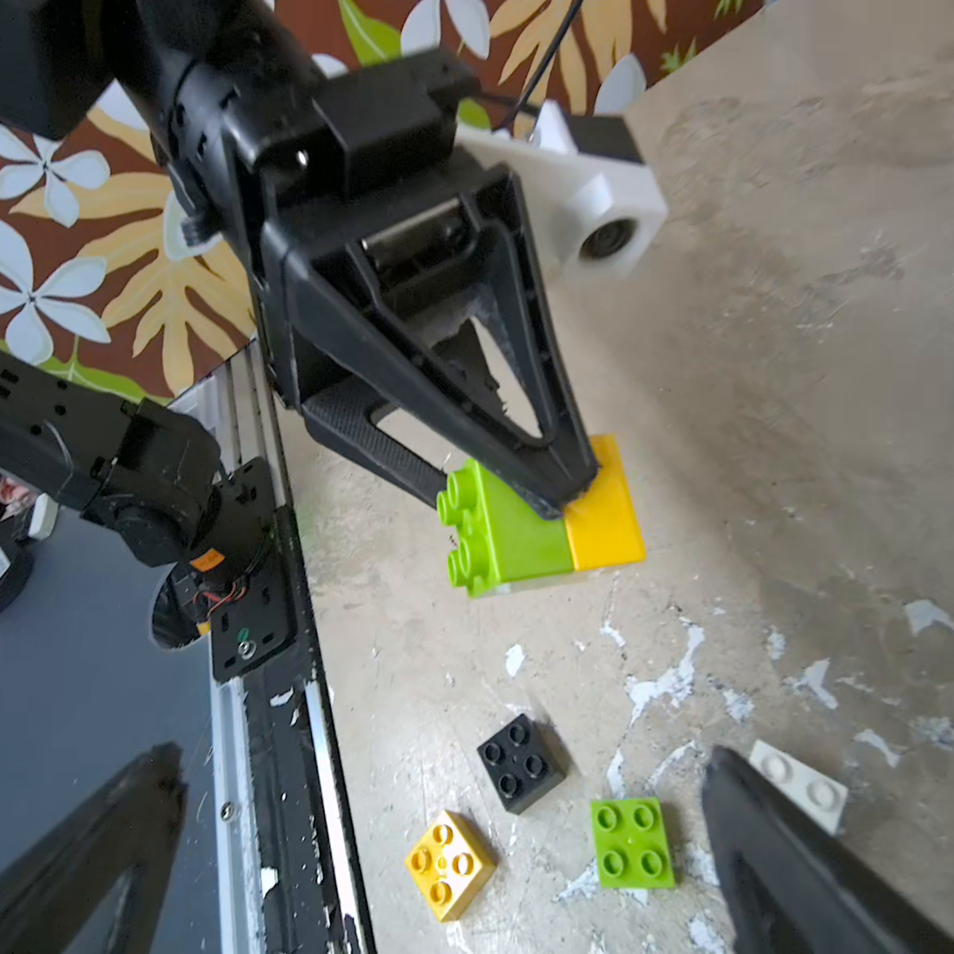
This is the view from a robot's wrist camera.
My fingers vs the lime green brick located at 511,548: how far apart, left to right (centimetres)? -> 1.8cm to the right
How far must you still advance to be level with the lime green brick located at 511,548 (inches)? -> About 1.7in
